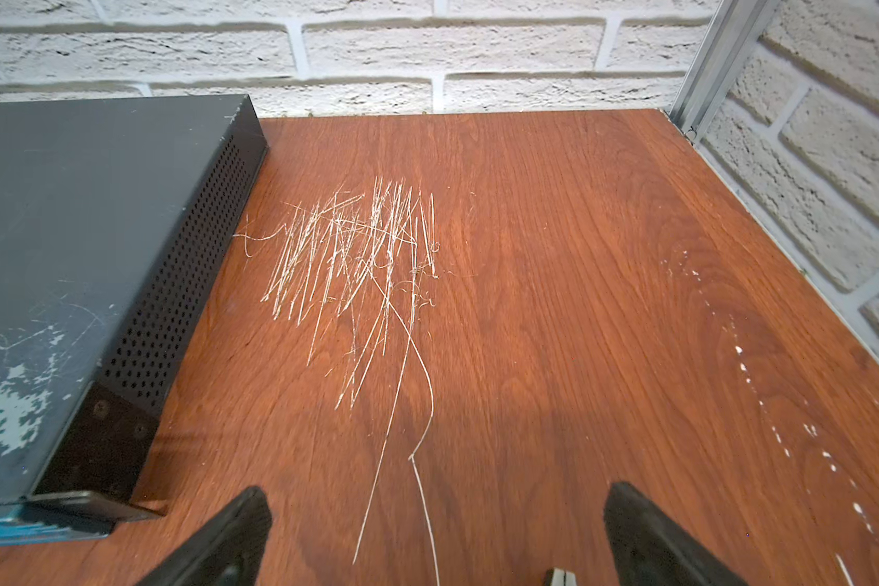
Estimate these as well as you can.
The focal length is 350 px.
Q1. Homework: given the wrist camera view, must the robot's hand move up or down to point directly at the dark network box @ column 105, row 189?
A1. Up

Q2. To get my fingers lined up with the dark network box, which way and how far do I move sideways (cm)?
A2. Left by 21.1 cm

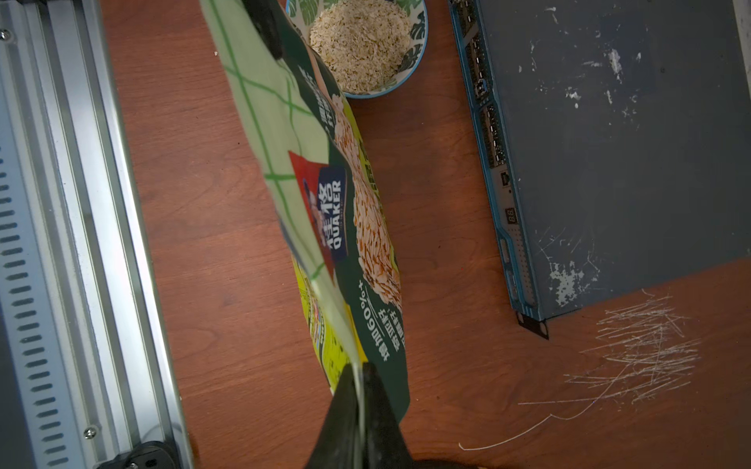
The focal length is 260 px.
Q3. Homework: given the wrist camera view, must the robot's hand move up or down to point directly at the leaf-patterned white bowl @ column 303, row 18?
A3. Up

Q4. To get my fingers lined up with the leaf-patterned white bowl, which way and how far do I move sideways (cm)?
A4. Left by 5.8 cm

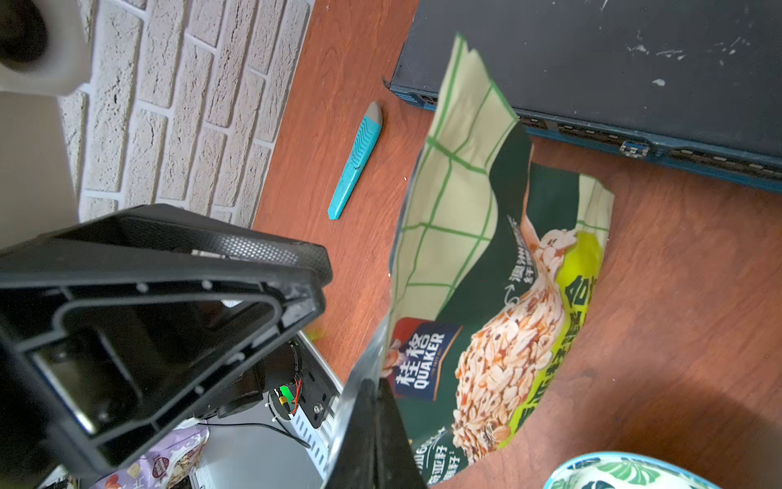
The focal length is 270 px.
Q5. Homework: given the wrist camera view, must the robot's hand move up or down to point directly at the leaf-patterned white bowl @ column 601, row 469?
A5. Down

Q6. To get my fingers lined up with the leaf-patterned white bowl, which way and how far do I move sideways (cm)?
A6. Right by 15.5 cm

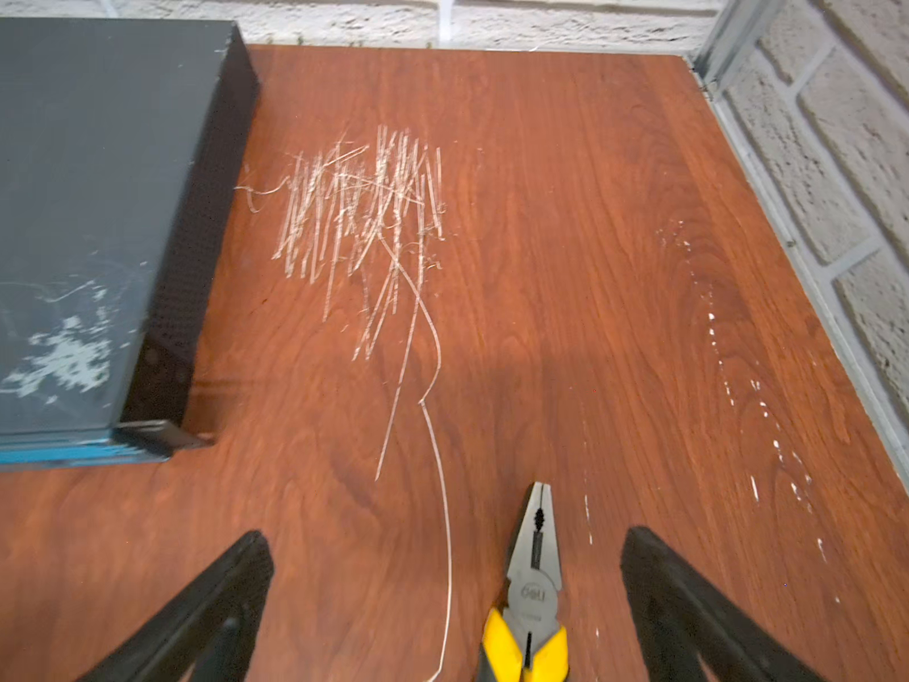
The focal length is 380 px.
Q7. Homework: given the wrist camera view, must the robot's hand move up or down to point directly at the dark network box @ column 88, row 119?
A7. Up

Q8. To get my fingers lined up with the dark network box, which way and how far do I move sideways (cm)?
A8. Left by 22.7 cm

